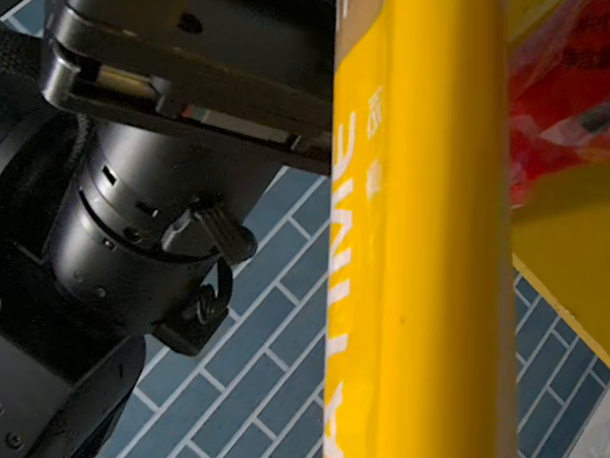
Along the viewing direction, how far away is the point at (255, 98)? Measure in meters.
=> Around 0.162 meters
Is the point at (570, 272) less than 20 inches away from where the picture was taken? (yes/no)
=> Yes
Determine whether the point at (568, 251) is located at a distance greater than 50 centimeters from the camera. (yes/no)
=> No
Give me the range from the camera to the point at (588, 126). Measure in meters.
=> Around 0.133 meters
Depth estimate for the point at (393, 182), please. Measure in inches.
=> Around 2.5 inches
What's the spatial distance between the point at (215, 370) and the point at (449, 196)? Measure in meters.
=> Around 0.712 meters
